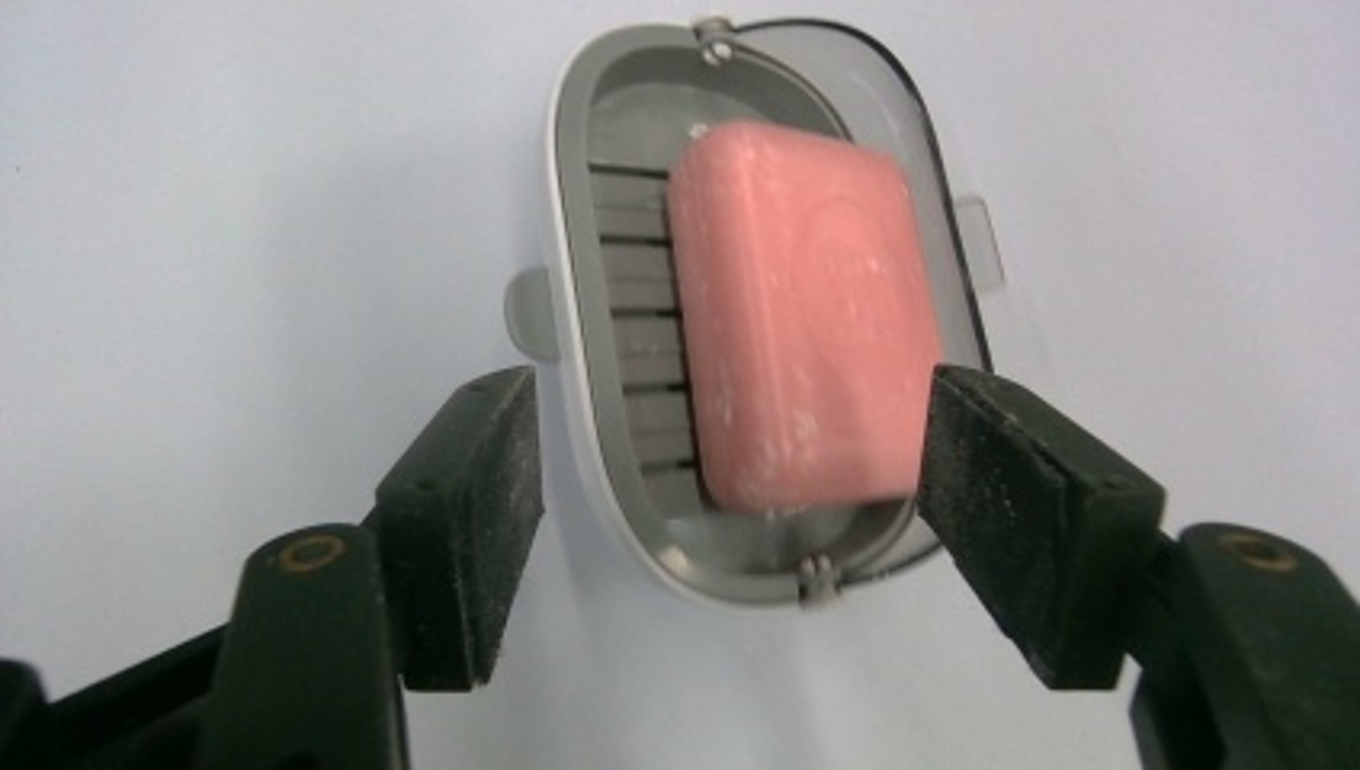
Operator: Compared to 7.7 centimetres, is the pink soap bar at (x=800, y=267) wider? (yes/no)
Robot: no
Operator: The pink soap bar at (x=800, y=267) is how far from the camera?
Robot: approximately 13.4 centimetres
